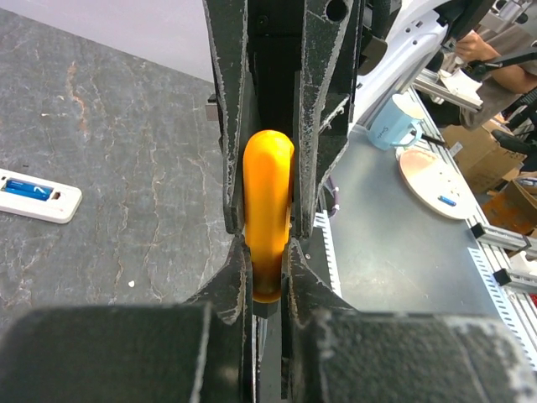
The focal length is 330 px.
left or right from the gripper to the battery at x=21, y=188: Left
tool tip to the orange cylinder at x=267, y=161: 5.4 cm
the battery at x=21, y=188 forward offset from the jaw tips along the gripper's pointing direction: 16.7 cm
